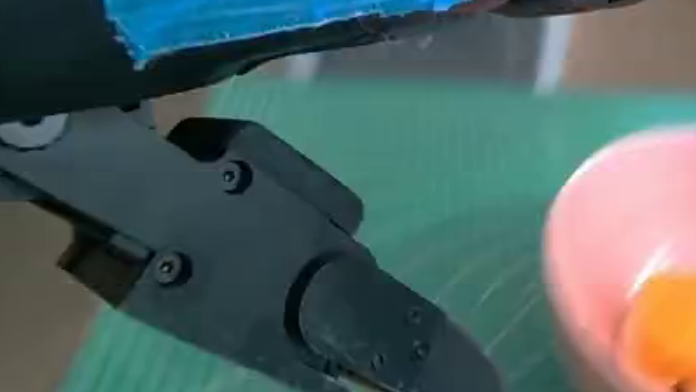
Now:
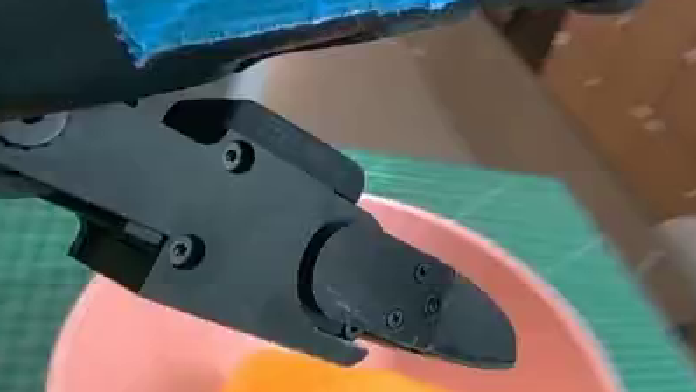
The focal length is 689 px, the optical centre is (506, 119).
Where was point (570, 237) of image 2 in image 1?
out of view
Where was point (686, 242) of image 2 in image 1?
out of view
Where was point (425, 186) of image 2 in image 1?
out of view
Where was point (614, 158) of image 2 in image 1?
out of view
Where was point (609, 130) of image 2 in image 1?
out of view
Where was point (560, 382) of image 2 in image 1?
out of view
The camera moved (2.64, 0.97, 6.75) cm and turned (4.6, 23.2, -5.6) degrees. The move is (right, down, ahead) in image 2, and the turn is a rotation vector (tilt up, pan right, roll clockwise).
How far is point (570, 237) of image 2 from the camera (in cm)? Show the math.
Match in image 1: out of view, so can't triangulate
Estimated depth ≈ 55.3 cm
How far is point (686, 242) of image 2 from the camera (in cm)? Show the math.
Match in image 1: out of view, so can't triangulate
Estimated depth ≈ 126.8 cm
